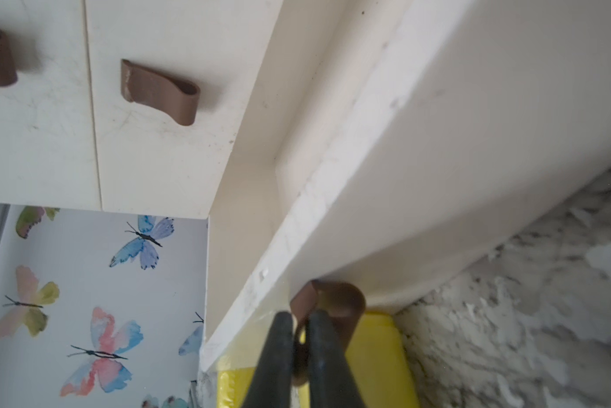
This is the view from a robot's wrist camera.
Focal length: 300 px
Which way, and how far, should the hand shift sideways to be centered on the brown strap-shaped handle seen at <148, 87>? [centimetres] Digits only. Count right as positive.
-7.2
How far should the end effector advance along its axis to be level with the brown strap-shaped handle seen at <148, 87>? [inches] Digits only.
3.2
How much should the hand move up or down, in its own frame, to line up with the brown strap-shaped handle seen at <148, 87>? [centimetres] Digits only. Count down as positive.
-5.3
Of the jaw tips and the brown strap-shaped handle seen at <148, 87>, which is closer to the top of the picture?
the brown strap-shaped handle seen at <148, 87>
